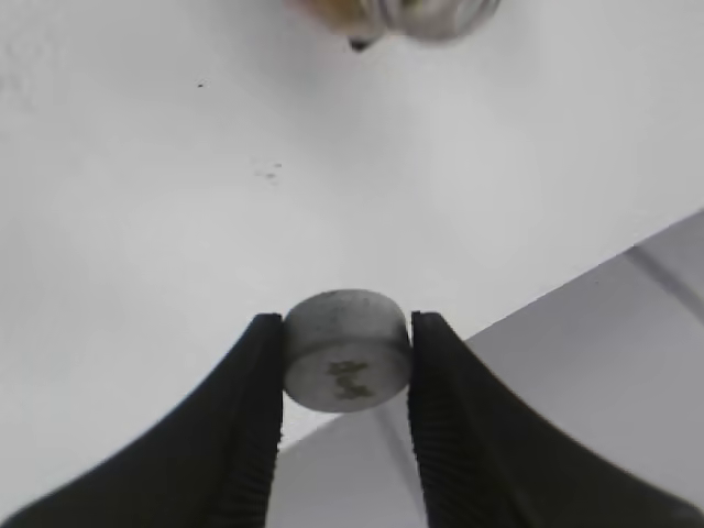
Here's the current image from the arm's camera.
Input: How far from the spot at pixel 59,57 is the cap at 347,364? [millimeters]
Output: 271 millimetres
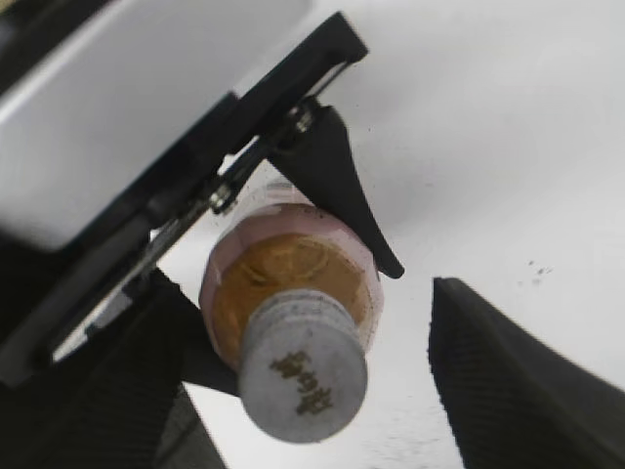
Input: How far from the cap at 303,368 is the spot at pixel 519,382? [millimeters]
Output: 44 millimetres
